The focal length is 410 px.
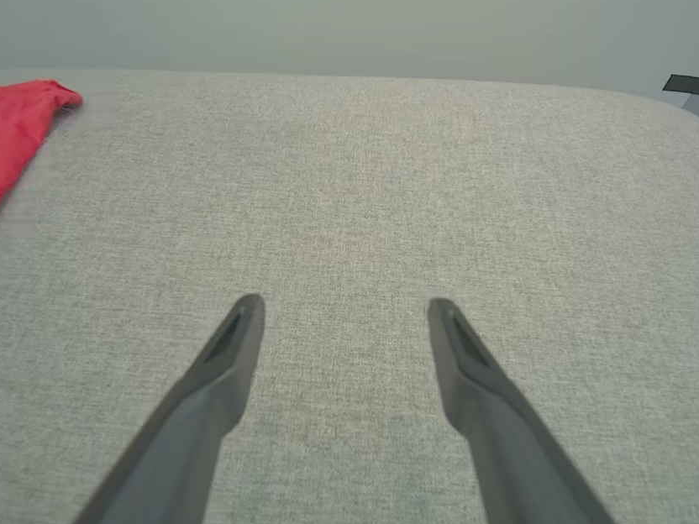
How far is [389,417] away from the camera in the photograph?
15.3cm

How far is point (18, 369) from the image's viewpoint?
0.155m

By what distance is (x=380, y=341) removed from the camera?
171mm

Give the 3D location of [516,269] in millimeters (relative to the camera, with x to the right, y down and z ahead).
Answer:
(79, 4, 200)

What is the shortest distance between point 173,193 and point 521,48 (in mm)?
431

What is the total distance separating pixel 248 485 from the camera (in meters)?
0.136

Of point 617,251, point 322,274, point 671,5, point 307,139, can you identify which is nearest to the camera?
point 322,274

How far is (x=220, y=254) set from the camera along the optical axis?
194 mm

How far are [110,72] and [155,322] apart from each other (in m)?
0.275

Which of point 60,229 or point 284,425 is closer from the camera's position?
point 284,425

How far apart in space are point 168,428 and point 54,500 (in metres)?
0.108

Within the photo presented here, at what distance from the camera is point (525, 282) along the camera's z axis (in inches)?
7.68

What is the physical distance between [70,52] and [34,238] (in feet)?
1.607

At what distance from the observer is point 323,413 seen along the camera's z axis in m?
0.152

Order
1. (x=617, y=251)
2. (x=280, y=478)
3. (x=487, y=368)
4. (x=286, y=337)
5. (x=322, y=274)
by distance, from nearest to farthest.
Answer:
(x=487, y=368) < (x=280, y=478) < (x=286, y=337) < (x=322, y=274) < (x=617, y=251)

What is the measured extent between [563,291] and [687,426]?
6.8cm

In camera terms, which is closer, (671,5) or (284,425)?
(284,425)

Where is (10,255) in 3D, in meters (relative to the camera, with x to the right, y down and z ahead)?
(-0.164, -0.003, 0.189)

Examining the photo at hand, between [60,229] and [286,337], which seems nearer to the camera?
[286,337]

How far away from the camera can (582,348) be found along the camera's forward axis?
0.176m

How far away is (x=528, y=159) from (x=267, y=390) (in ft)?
0.675

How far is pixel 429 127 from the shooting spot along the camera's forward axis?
27.6 cm

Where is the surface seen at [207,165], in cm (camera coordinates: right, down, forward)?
(-8.3, -5.6, 23.7)
